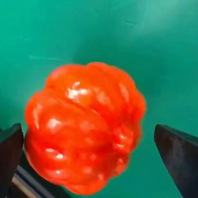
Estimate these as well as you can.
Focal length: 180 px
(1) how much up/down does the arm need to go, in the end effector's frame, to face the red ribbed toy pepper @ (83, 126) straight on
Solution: Up 1.2 cm
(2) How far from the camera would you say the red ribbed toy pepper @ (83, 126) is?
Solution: 9.0 cm
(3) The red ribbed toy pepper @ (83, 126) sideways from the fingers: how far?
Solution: Left 0.5 cm
